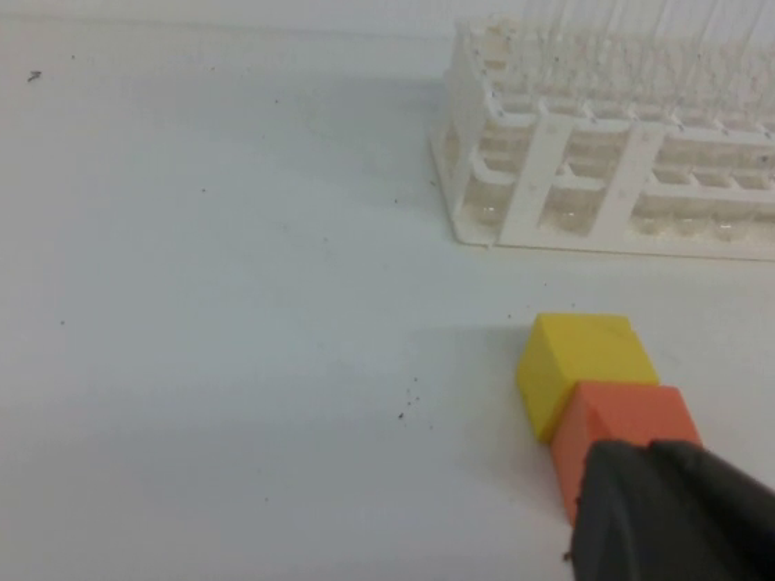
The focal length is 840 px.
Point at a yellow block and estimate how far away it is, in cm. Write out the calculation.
Position in the image: (573, 347)
Opposite edges: (520, 390), (632, 330)
Size in pixels = √((632 − 520)² + (390 − 330)²) = 127 px
True size ≈ 4.5 cm
Depth = focal length × true size / size in pixels = 840 × 4.5 / 127 = 29.8 cm
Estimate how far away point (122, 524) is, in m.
0.263
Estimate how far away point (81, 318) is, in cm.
33.1
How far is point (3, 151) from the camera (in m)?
0.424
